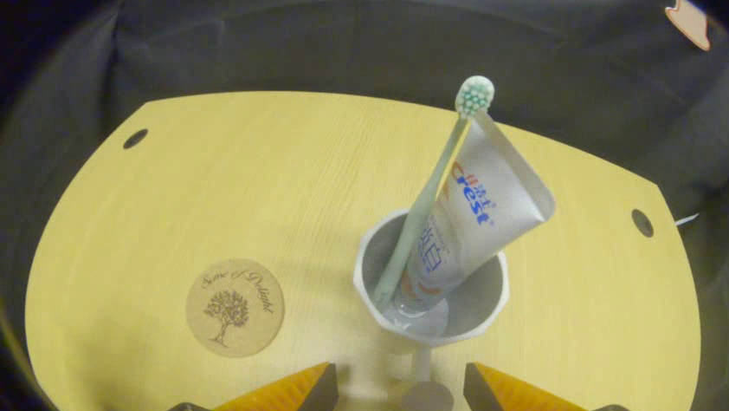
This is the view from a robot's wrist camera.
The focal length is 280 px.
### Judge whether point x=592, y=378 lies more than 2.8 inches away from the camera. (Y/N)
Y

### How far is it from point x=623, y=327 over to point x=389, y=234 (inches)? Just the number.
11.3

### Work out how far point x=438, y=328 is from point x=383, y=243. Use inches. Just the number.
3.6

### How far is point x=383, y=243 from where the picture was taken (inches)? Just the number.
6.0

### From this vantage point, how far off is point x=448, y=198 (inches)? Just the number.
4.1

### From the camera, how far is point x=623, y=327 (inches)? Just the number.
6.8

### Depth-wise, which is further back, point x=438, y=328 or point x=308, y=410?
point x=438, y=328

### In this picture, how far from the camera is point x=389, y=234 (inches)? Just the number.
6.0

